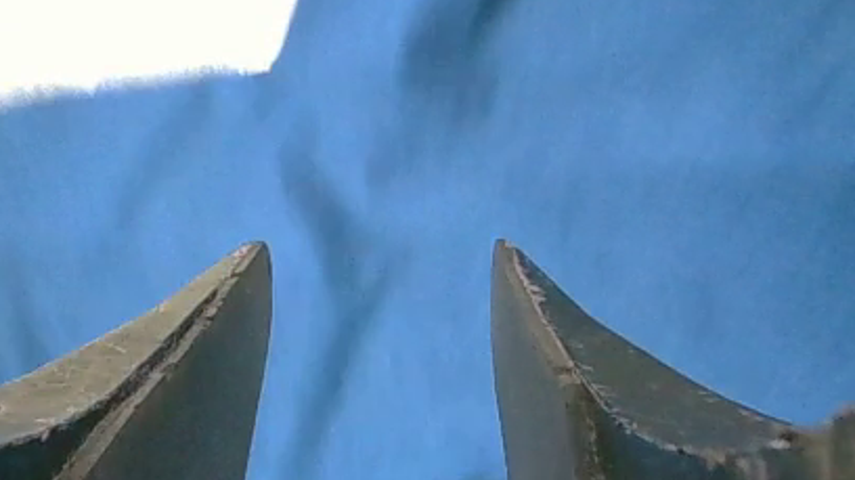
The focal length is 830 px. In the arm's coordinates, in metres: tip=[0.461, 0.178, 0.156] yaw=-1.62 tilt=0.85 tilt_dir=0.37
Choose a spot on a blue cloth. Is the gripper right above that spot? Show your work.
Blue cloth: pixel (592, 38)
Where the gripper would land: (572, 172)
Offset right in the picture ≈ 0.006 m
Offset up in the picture ≈ 0.044 m
Picture right, in the arm's axes = (cos(yaw), sin(yaw)) = (cos(-1.62), sin(-1.62)) = (-0.049, -0.999)
Picture up, in the arm's axes = (-sin(yaw), cos(yaw)) = (0.999, -0.049)
Move = offset right · picture right + offset up · picture up = 0.006 · (-0.049, -0.999) + 0.044 · (0.999, -0.049) = (0.044, -0.008) m
Target = tip + move = (0.461, 0.178) + (0.044, -0.008) = (0.505, 0.170) m
Distance to move = √(0.044² + (-0.008)²) = 0.045 m
Lined up (within 0.02 m)? 0.045 ≥ 0.02, so no
